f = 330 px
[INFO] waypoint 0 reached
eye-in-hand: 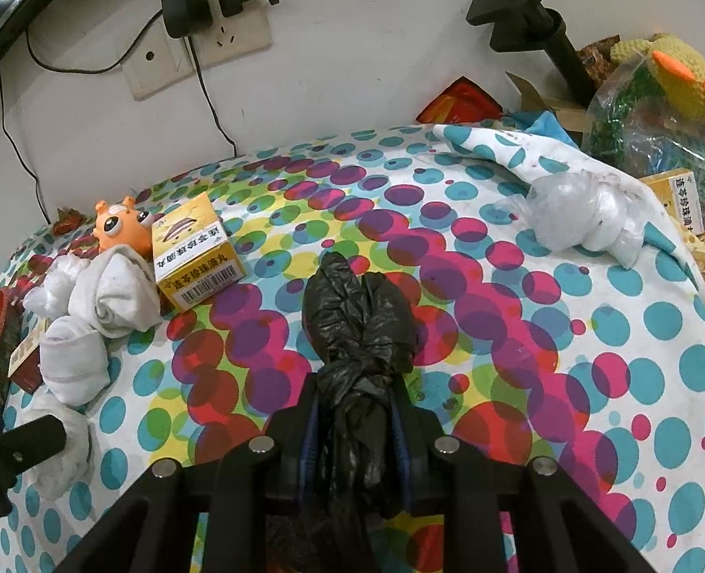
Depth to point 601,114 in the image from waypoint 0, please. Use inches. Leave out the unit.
7.9
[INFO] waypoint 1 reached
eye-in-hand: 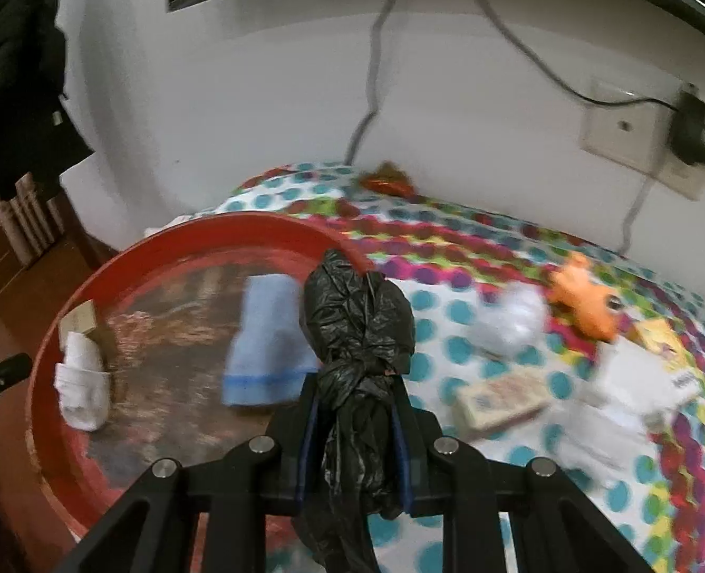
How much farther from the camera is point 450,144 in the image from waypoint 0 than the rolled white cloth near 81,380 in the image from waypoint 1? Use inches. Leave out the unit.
2.7
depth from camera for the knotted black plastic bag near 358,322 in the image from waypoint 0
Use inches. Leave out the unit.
4.8
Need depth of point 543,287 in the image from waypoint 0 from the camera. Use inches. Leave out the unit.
5.8
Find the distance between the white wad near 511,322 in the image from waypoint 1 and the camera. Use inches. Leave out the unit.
8.2
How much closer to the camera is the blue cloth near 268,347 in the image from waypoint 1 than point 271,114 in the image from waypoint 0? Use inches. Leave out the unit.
3.9
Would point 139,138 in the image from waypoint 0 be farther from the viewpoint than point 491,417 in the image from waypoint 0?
Yes
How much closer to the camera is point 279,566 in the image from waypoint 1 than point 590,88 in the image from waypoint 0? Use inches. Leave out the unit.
3.7
